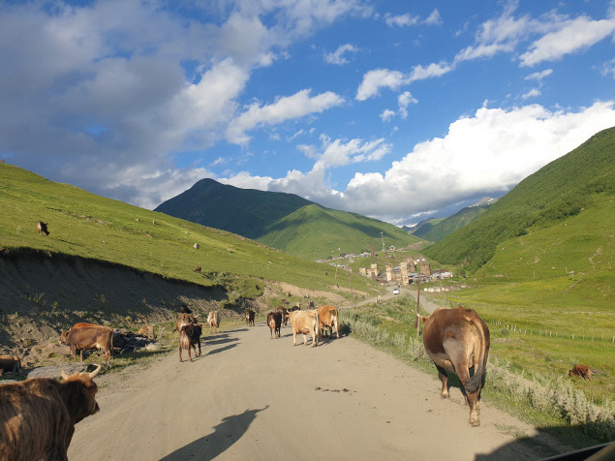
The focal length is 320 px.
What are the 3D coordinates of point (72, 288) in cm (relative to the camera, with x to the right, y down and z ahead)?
(-1886, 462, 2548)

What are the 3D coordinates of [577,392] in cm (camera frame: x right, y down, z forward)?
(691, 415, 813)

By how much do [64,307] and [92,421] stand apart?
1662 cm

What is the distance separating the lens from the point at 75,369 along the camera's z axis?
13.1 m

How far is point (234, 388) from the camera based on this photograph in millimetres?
12094

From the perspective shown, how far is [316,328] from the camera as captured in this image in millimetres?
19344

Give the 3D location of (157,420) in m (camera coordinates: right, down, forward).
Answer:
(-4.43, 5.61, 9.38)

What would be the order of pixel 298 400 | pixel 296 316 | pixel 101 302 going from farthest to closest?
pixel 101 302, pixel 296 316, pixel 298 400

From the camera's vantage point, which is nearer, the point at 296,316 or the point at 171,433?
the point at 171,433

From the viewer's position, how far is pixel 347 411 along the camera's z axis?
30.9 feet

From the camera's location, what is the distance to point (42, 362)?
15602 mm

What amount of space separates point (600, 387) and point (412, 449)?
16312mm

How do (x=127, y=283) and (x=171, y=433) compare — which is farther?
(x=127, y=283)

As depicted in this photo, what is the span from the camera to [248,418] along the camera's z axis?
9188 mm

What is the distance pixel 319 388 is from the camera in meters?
11.5

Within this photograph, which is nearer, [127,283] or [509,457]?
[509,457]

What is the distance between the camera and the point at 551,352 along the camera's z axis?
27.7 metres

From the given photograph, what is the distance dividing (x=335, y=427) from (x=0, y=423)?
6853 mm

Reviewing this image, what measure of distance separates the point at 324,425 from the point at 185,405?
5.05m

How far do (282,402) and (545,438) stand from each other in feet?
23.1

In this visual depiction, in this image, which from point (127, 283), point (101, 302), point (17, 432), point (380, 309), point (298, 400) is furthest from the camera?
point (380, 309)

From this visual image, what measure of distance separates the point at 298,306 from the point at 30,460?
36.2 metres

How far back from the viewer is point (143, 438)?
27.2ft
